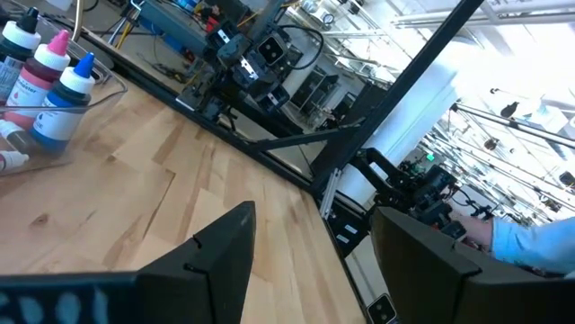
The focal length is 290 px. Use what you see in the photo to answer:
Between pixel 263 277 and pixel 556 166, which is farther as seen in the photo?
pixel 556 166

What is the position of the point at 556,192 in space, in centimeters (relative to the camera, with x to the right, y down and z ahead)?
(311.9, 29.7, 337.0)

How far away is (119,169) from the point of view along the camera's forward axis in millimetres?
361

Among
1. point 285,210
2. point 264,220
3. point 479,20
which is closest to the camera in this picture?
point 264,220

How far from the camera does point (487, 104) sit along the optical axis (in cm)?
373.4

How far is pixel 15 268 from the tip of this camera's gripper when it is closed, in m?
0.235

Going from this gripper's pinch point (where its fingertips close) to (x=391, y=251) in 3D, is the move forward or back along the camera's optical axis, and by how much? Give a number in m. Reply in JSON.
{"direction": "back", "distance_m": 0.019}

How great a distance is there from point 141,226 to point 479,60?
4102 millimetres

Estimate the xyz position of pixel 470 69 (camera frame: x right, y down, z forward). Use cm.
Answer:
(217.3, -116.5, 347.4)

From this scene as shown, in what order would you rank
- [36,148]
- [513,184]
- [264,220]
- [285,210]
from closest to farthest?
[36,148] → [264,220] → [285,210] → [513,184]

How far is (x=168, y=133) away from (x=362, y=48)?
413.0 cm

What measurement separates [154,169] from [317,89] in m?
3.540

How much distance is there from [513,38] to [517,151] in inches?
55.60

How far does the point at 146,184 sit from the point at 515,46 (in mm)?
4000

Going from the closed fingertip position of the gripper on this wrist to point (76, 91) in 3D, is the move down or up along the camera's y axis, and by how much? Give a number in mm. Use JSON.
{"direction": "up", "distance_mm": 98}

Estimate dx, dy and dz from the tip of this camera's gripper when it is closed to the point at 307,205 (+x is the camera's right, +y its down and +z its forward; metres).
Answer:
(0.031, 0.071, 0.565)

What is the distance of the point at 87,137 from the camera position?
37.1 cm

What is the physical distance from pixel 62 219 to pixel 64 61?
0.170 meters

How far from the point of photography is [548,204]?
3399 mm

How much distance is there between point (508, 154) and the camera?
3.709m

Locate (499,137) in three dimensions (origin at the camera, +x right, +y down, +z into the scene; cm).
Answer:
(269.5, -37.8, 371.5)

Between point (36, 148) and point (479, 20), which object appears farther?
point (479, 20)

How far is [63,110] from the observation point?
0.301 m

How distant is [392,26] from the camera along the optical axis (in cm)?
394.9

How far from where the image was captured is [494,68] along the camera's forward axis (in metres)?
3.373

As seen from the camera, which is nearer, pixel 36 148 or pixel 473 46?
pixel 36 148

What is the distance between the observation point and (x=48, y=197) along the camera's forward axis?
0.879ft
